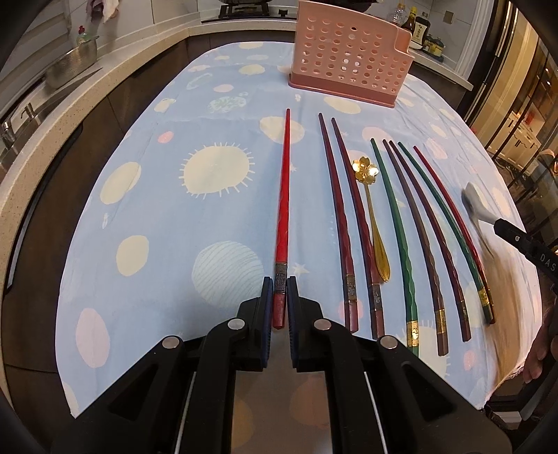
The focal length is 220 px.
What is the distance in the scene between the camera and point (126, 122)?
363 millimetres

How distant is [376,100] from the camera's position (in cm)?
28.3

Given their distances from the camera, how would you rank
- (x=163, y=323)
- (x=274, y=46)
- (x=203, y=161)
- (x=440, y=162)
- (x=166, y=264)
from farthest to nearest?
1. (x=274, y=46)
2. (x=440, y=162)
3. (x=203, y=161)
4. (x=166, y=264)
5. (x=163, y=323)

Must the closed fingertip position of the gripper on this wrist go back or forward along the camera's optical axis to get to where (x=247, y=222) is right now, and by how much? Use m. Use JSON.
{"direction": "forward", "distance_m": 0.028}

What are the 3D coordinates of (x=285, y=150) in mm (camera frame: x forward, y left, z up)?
(198, -6, 74)

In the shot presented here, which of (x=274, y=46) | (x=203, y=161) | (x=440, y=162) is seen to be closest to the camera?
(x=203, y=161)

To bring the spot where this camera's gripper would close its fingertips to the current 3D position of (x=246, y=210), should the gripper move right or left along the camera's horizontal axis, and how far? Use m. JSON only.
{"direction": "left", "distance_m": 0.025}

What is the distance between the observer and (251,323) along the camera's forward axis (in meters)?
0.08

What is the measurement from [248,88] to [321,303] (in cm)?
29.7

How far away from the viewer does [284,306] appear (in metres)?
0.12

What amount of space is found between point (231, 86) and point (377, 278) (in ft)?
1.04

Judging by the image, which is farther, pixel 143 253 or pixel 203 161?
pixel 203 161

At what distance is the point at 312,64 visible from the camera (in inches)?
9.60

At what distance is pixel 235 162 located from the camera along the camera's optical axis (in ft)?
0.62

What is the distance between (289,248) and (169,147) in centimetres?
16.5

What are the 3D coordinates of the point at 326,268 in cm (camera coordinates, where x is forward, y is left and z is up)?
(14.6, -3.3, -2.9)

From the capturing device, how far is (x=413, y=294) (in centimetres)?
13.7

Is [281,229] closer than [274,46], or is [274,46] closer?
[281,229]

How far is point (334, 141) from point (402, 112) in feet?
0.64

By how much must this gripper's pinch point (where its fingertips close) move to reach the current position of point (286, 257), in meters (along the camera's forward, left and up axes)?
(0.016, -0.005, 0.014)

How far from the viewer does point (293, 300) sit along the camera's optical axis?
94 mm

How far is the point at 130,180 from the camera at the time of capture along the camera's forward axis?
173 millimetres

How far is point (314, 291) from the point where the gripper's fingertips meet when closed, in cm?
2.6

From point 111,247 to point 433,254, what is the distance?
11.05 inches

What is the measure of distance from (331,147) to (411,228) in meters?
0.11

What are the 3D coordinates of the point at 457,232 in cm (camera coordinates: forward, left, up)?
(17.0, -18.8, -0.6)

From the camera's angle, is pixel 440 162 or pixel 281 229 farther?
pixel 440 162
